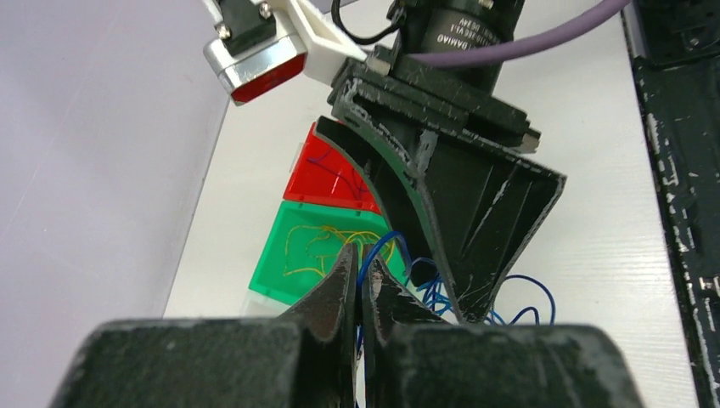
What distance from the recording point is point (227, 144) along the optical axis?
29.08 inches

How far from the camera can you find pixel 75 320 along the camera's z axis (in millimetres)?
543

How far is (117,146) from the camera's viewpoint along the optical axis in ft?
2.033

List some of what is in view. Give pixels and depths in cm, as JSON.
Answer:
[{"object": "red tray", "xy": [327, 183], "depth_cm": 53.3}]

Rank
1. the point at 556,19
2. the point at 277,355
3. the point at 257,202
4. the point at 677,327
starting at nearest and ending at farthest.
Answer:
the point at 277,355, the point at 677,327, the point at 556,19, the point at 257,202

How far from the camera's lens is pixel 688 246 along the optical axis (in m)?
0.321

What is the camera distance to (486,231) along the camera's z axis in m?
0.162

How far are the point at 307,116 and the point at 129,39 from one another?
1.157 ft

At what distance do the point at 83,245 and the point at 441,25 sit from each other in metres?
0.634

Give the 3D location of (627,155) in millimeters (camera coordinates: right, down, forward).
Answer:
(269, -51, 373)

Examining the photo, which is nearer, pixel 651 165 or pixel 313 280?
pixel 651 165

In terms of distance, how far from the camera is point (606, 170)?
0.377m

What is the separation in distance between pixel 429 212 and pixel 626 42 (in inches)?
16.91

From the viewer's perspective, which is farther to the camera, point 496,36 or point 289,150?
point 289,150

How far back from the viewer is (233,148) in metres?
0.722

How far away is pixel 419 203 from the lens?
0.505ft

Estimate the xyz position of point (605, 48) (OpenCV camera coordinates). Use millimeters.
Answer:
(284, -186, 430)

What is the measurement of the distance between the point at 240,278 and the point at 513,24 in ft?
1.702
